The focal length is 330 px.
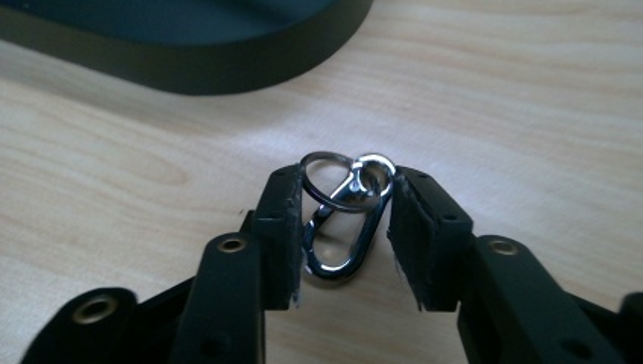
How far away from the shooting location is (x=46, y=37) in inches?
4.67

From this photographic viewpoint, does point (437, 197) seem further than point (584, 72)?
No

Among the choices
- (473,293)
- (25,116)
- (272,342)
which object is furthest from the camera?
(25,116)

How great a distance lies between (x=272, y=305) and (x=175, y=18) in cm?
13.2

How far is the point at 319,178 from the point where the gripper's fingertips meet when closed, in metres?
0.014

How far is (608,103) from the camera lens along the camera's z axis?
139 millimetres

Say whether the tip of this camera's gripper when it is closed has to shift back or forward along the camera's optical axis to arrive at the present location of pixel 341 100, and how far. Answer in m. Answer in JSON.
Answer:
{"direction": "forward", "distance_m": 0.022}

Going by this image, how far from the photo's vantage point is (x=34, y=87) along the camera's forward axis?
0.130m

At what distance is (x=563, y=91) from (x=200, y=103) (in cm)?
15.2

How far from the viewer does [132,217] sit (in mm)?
116

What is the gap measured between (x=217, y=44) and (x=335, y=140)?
53mm

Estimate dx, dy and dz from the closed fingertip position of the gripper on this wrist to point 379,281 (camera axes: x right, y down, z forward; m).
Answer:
(0.011, 0.027, 0.000)

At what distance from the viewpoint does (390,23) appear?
0.484 ft

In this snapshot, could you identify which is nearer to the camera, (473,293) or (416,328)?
(473,293)

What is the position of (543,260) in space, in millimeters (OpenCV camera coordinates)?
(80, 28, 117)

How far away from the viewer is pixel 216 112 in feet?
0.427

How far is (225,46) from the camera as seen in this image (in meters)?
0.106

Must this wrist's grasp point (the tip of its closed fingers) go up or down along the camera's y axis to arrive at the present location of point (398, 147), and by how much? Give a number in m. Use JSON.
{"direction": "up", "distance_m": 0.020}

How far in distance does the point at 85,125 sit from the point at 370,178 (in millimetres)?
111

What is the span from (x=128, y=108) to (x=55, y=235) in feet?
0.173

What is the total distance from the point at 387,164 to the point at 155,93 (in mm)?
97

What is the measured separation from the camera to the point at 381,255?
4.53 inches

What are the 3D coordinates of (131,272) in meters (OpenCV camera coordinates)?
(-0.064, 0.030, 0.110)

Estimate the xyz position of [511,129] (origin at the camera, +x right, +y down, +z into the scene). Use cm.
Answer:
(7.8, -2.1, 13.3)

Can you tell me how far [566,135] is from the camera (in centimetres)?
13.4

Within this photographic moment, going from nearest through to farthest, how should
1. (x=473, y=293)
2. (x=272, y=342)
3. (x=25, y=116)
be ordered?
1. (x=473, y=293)
2. (x=272, y=342)
3. (x=25, y=116)

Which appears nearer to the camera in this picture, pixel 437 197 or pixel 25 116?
pixel 437 197
